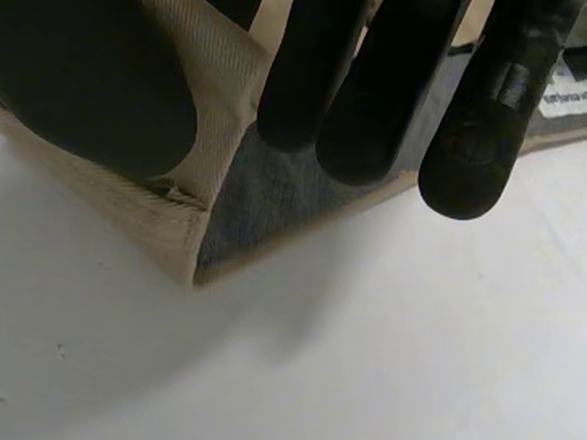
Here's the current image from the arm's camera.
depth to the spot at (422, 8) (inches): 4.8
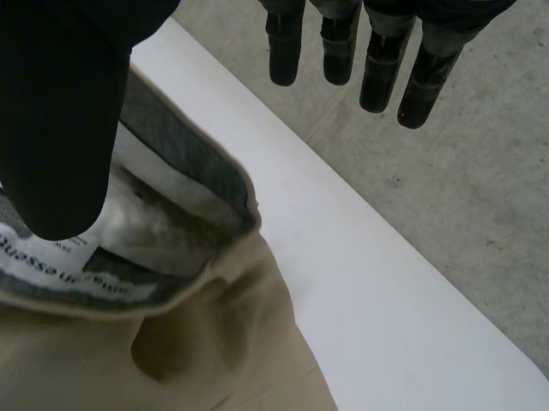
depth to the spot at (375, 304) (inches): 16.4
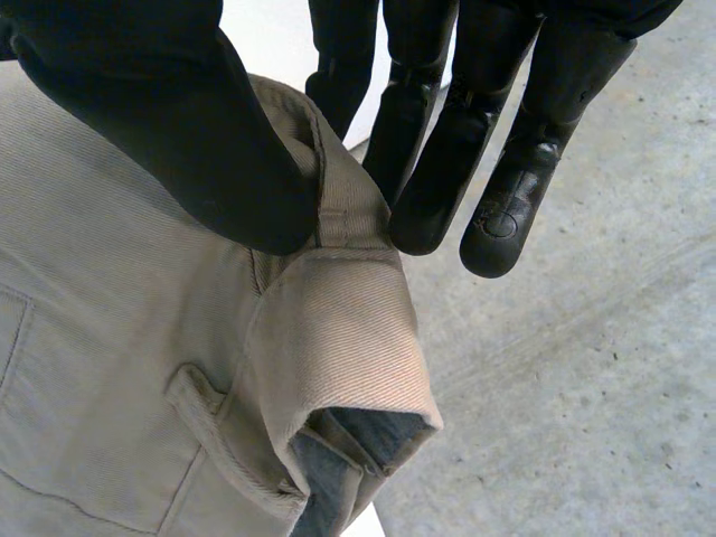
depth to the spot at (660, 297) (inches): 25.2
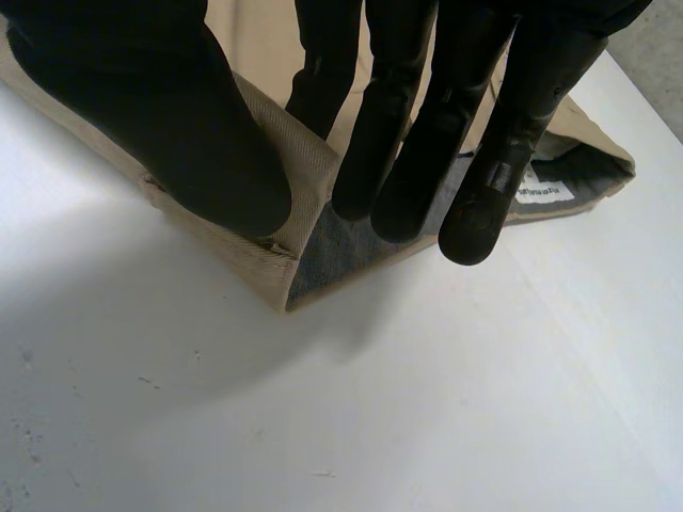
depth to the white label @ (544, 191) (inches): 11.6
